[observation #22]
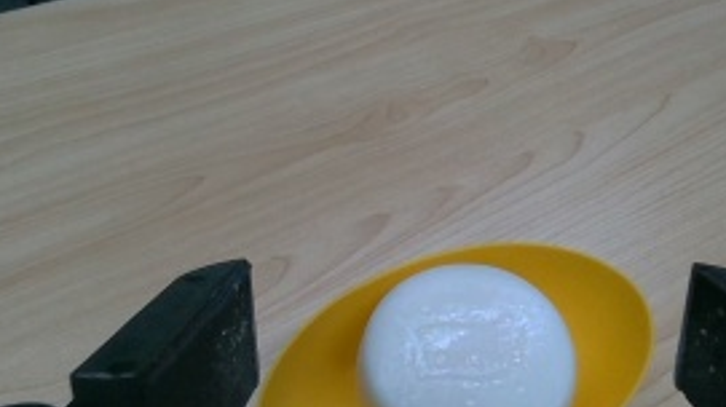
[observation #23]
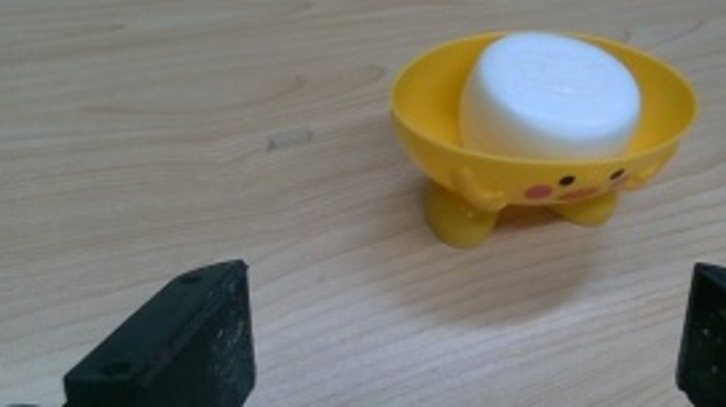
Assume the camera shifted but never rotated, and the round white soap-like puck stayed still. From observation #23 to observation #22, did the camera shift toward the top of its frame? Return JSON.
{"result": "yes"}
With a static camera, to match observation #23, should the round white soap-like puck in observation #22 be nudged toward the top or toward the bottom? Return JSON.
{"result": "toward the top"}
